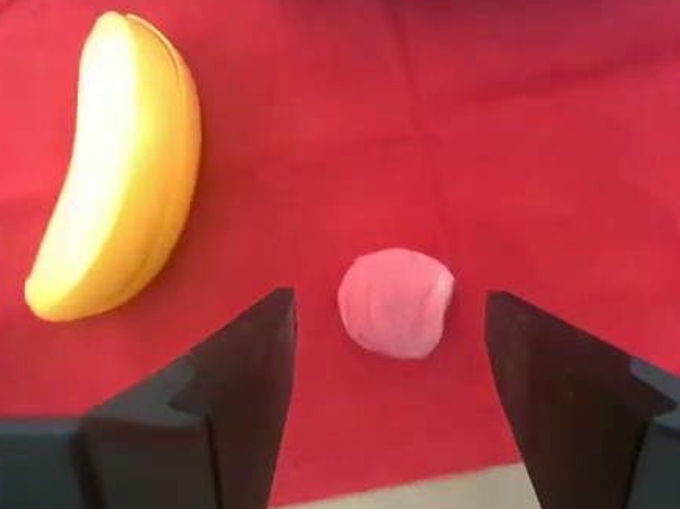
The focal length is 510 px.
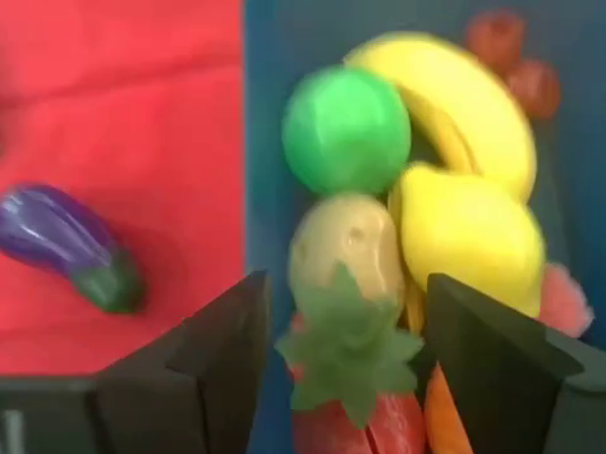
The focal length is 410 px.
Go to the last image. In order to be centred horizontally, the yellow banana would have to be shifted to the left.
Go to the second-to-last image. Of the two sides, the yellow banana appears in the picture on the left.
